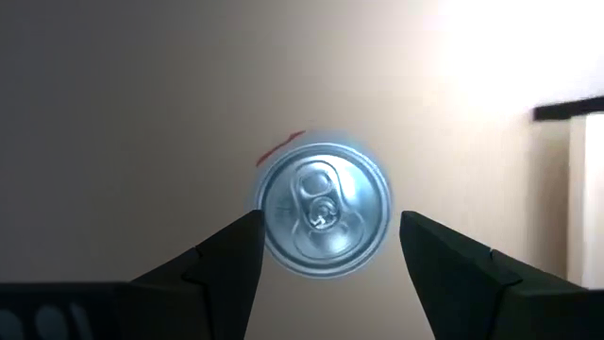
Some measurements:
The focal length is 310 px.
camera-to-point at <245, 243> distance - 8 centimetres
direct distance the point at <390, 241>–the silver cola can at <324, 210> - 14 centimetres
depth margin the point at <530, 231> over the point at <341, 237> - 12 centimetres
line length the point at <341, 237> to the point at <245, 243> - 5 centimetres
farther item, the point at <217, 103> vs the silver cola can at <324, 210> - the point at <217, 103>
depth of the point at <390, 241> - 24 centimetres
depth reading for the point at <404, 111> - 24 centimetres
